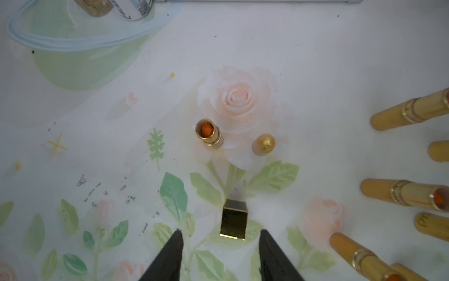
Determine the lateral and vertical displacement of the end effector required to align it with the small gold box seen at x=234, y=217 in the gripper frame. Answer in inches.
Move 0.4 in right and 0.9 in down.

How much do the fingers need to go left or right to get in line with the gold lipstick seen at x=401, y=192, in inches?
5.5 in right or so.

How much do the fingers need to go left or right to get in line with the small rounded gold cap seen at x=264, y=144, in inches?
1.5 in right or so.

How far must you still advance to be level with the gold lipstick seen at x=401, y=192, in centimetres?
About 3.3 cm along the axis.

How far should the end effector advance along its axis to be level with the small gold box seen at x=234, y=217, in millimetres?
Still 34 mm.

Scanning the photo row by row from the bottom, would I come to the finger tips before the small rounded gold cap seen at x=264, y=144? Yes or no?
Yes.

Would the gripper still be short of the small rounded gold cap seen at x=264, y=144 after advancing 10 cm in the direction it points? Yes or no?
No

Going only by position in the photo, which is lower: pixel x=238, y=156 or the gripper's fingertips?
The gripper's fingertips are lower in the photo.

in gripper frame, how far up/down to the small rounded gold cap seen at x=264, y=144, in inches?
It's 1.0 in up.

